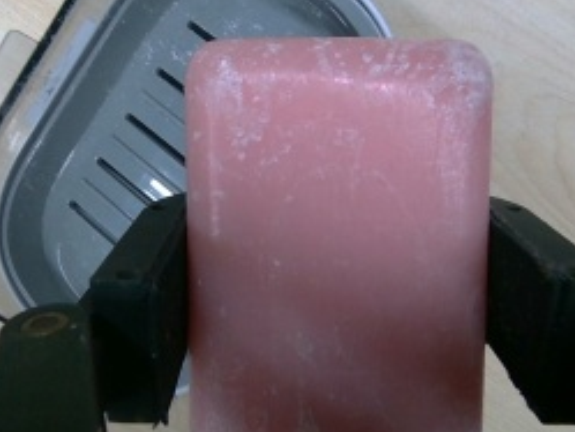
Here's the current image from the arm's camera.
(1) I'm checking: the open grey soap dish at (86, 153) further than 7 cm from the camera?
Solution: yes
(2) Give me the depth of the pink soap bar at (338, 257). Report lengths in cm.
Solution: 8.1
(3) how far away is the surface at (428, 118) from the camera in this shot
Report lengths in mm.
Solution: 77
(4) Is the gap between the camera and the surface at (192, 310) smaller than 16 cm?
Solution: yes
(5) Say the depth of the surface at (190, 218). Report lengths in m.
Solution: 0.086
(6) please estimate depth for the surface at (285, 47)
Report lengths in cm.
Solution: 8.0
